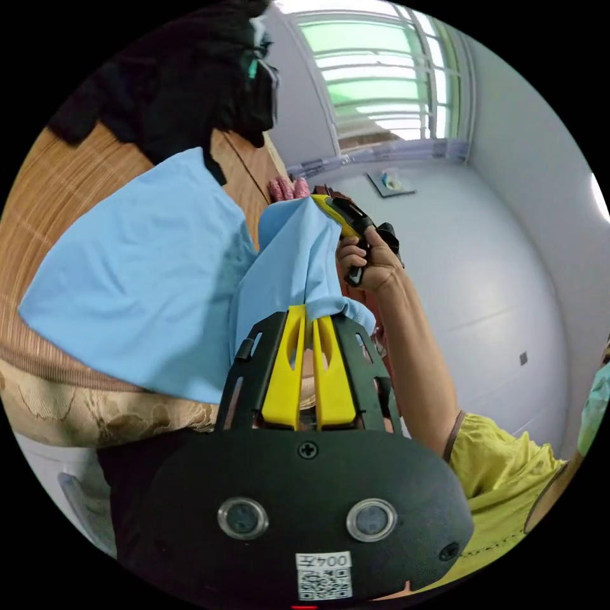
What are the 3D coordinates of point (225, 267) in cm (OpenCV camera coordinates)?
(-16.0, -8.6, 32.7)

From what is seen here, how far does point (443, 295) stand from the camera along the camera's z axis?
1513 mm

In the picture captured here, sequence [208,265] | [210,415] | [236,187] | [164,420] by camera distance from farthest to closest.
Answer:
[236,187] > [208,265] > [210,415] > [164,420]

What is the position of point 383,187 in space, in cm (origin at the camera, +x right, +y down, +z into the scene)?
(104.4, -168.5, 196.6)

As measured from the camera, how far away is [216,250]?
0.30 m

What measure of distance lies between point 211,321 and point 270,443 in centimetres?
25.5

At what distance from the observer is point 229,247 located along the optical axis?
0.35 metres

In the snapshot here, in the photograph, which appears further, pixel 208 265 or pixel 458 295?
pixel 458 295

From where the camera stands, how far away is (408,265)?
1686 mm

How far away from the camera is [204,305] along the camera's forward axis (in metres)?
0.25

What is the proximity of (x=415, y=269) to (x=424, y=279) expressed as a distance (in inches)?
5.65

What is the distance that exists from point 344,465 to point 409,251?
7.023 feet

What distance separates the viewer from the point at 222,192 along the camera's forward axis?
0.34 m

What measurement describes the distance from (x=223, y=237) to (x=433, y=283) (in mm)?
1937

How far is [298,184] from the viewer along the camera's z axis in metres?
0.73

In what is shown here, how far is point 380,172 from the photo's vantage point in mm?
2012

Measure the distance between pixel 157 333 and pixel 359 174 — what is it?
2940 mm

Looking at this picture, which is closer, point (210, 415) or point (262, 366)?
point (262, 366)

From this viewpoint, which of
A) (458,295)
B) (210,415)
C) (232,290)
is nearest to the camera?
(210,415)

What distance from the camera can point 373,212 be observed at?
6.389 ft

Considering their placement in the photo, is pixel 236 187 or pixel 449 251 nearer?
pixel 236 187

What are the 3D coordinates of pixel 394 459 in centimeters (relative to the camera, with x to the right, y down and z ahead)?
(2.8, 4.7, 4.1)

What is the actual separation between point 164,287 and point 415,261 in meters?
2.08
